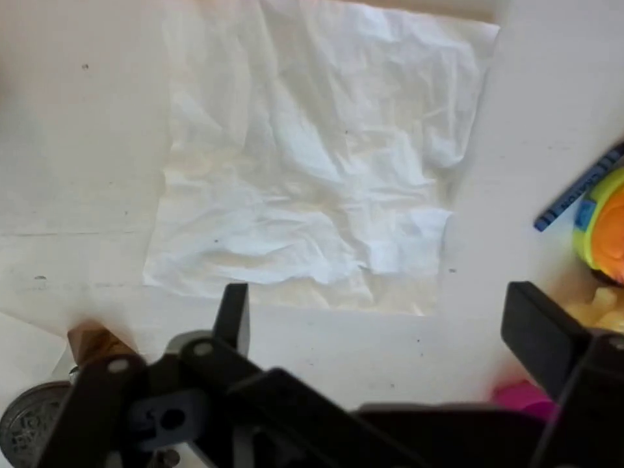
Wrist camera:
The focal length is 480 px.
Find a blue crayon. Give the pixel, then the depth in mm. (582, 184), 348 millimetres
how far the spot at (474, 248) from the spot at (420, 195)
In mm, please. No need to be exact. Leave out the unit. 67
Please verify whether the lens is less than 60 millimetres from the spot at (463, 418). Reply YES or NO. NO.
